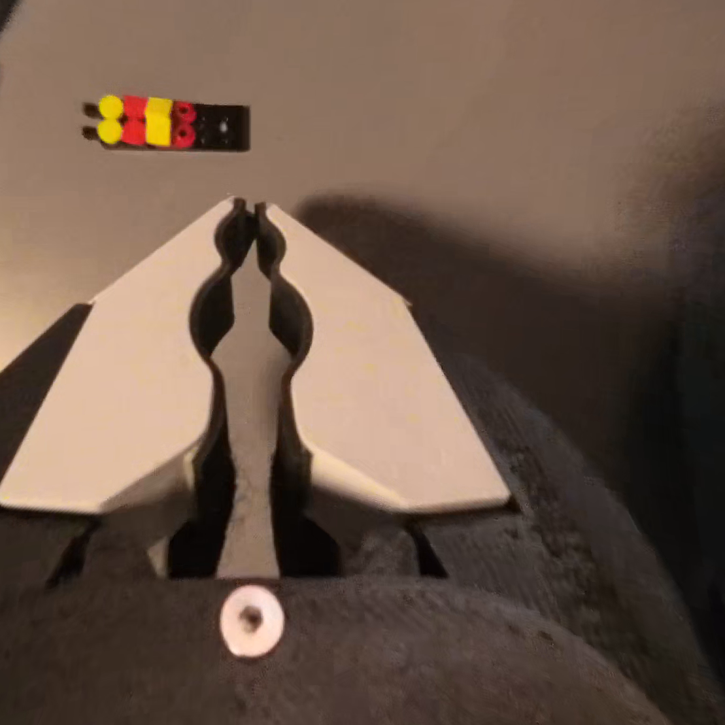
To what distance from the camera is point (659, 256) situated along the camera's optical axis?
0.206 metres

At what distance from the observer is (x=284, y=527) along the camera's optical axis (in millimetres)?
185

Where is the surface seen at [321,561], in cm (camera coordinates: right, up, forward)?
(-1.7, -6.2, 18.8)

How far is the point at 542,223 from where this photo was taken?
7.71 inches

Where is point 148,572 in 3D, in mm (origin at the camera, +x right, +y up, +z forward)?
(-24, -22, 59)

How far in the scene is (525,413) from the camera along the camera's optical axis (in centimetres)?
8.5

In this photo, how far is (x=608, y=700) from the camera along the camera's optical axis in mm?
57

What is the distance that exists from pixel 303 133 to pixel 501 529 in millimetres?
148

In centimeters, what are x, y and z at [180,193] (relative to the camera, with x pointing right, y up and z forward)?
(-6.3, 5.9, 16.6)

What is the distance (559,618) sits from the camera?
0.214ft

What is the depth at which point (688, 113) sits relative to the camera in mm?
204

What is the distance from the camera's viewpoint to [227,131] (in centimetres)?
16.4

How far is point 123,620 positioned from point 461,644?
0.032 meters

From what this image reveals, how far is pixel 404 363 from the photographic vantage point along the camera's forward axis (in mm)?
89
